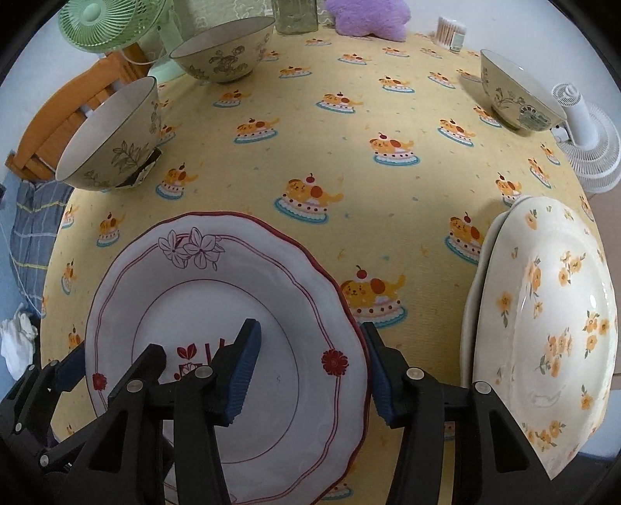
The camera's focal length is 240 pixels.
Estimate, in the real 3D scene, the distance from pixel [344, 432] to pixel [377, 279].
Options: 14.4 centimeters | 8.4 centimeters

8.4 centimeters

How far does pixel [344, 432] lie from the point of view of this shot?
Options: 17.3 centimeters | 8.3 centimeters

8.3 centimeters

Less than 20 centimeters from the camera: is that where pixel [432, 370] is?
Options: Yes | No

Yes

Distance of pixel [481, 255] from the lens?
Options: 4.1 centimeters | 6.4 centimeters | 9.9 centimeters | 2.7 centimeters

9.9 centimeters

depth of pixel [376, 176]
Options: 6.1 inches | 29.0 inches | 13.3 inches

6.1 inches

